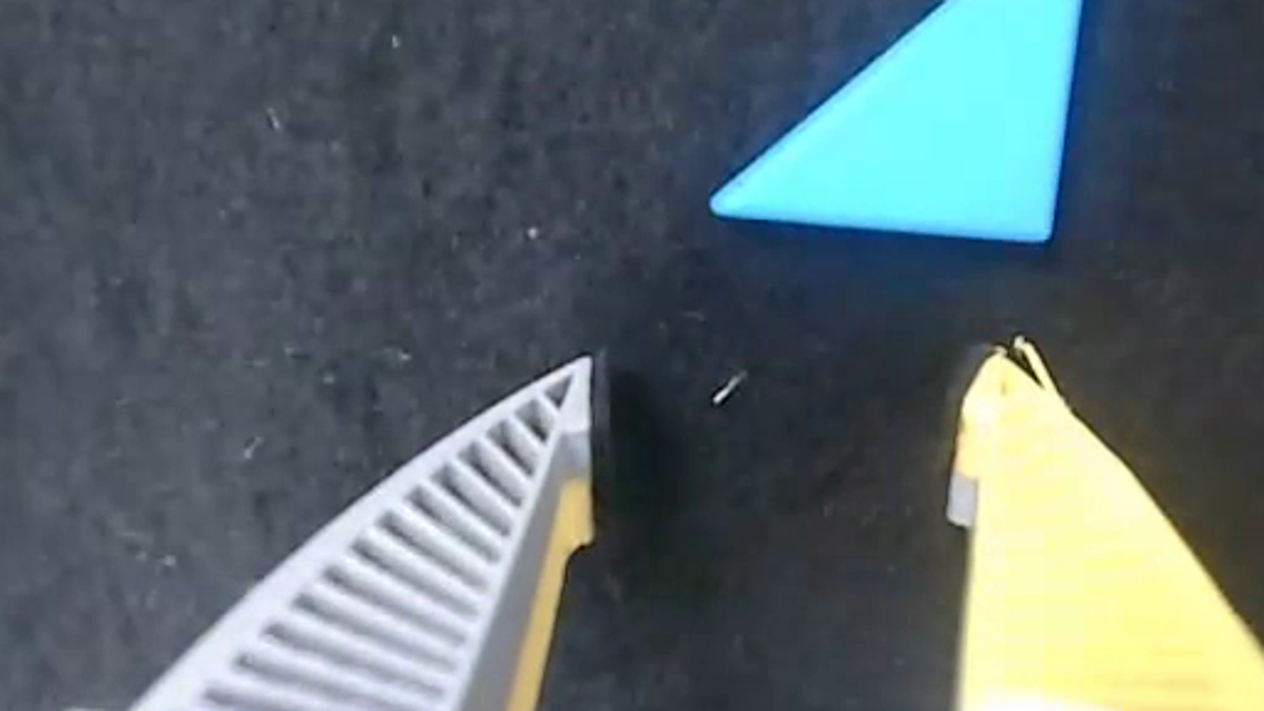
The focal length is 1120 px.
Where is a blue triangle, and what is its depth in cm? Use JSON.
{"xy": [949, 119], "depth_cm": 13.2}
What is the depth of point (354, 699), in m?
0.082
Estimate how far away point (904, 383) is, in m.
0.137
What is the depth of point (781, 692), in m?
0.141
